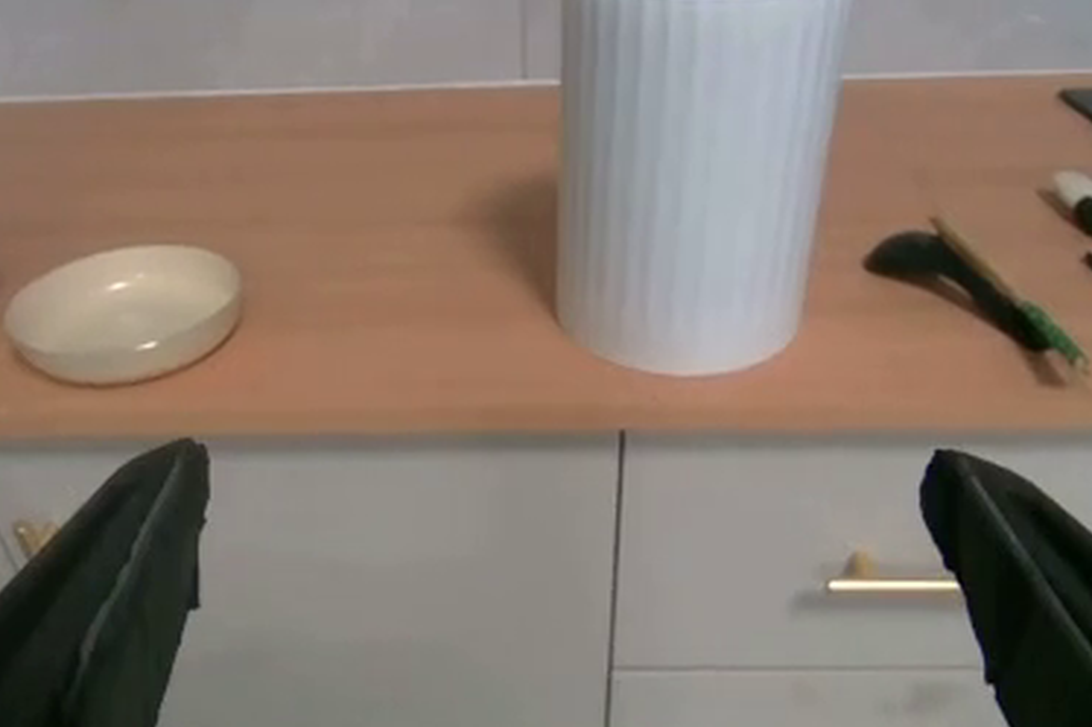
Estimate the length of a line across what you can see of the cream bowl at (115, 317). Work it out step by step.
Physical size ~ 12.8 cm
Endpoints: (13, 338), (239, 293)
Apparent size = sqrt((239 - 13)**2 + (338 - 293)**2) = 230 px
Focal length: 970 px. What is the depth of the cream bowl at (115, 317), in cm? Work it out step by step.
Distance = focal length * physical size / apparent size = 970 * 12.8 / 230 = 54.0 cm
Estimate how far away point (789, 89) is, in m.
0.428
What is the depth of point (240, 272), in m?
0.620
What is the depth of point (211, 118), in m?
0.896
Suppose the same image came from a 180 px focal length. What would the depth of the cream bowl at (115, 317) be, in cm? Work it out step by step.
Distance = focal length * physical size / apparent size = 180 * 12.8 / 230 = 10.0 cm
